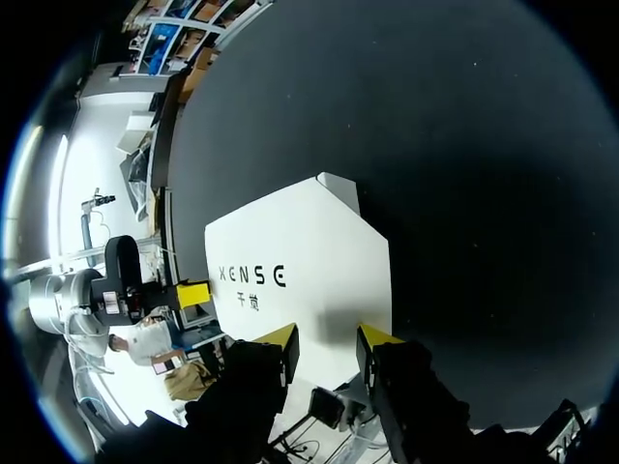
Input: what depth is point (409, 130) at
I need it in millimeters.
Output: About 113 millimeters.
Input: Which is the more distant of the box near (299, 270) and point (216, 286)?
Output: Point (216, 286).
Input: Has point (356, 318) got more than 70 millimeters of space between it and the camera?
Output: Yes.
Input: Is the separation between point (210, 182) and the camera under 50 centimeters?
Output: Yes.
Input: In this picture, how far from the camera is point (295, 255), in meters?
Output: About 0.130 meters.
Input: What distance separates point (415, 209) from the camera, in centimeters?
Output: About 12.1 centimeters.
